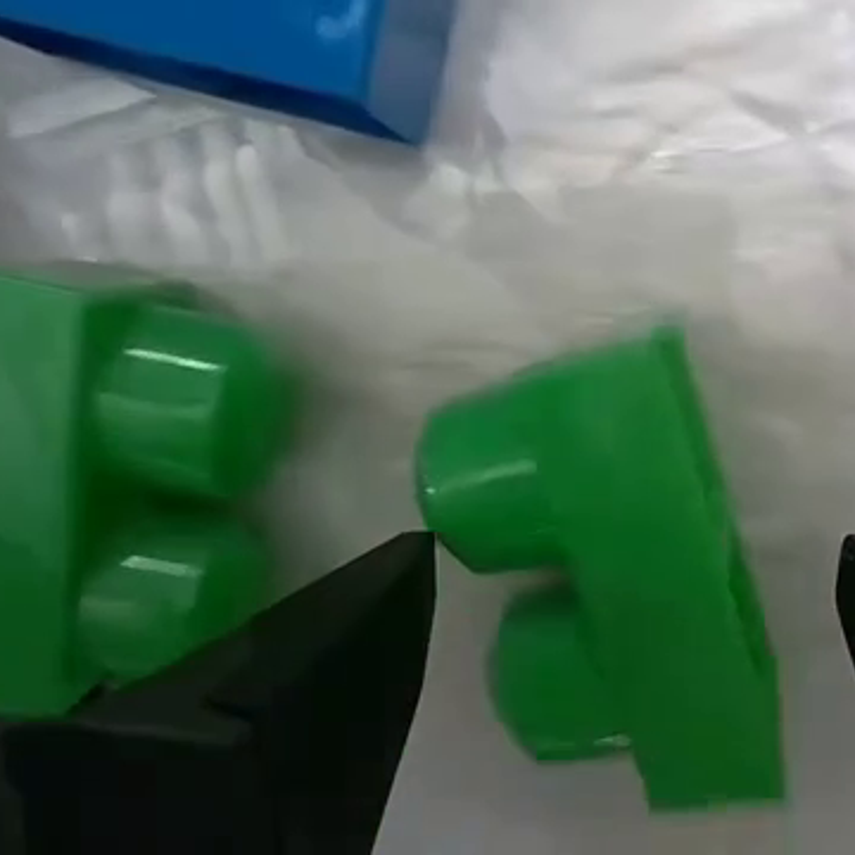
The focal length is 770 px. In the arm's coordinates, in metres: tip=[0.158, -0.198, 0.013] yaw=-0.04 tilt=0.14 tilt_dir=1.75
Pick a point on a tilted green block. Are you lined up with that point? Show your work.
Tilted green block: at (606, 583)
Spot straight below the gripper: (614, 569)
Error right in the picture ≈ -0.001 m
Error up in the picture ≈ 0.002 m
Picture right, in the arm's axes = (cos(yaw), sin(yaw)) = (cos(-0.04), sin(-0.04)) = (0.999, -0.040)
Picture up, in the arm's axes = (-sin(yaw), cos(yaw)) = (0.040, 0.999)
Move = error right × picture right + error up × picture up = -0.001 × (0.999, -0.040) + 0.002 × (0.040, 0.999) = (-0.001, 0.002) m
New position = tip + move = (0.158, -0.198) + (-0.001, 0.002) = (0.157, -0.196) m
Length of the move = √((-0.001)² + 0.002²) = 0.002 m
Lined up (within 0.02 m)? 0.002 < 0.02, so yes
